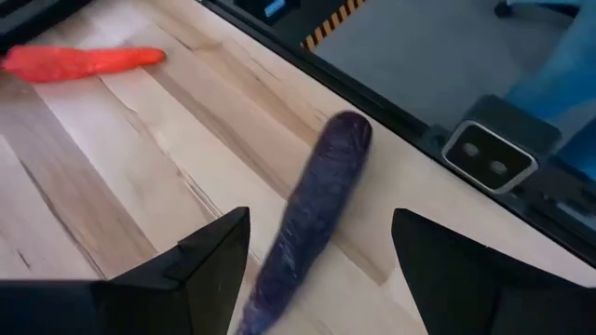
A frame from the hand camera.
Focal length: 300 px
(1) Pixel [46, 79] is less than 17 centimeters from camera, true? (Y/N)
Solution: N
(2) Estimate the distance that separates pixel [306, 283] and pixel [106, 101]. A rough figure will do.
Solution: 25 centimeters
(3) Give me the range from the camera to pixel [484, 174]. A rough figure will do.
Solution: 19 centimeters
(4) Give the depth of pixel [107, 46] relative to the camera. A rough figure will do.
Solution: 32 centimeters
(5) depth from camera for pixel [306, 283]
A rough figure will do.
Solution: 19 centimeters
